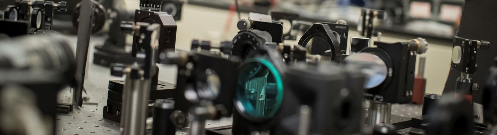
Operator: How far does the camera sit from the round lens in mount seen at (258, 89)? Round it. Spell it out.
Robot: twenty-eight inches
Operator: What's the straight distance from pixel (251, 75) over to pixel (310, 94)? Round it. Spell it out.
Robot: three inches
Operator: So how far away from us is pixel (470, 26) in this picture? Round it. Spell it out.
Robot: forty-one inches
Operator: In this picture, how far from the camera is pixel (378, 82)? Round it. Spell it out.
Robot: twenty-nine inches
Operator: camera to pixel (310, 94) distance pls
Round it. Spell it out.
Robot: twenty-five inches
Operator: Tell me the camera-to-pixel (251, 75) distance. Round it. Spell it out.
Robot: twenty-seven inches
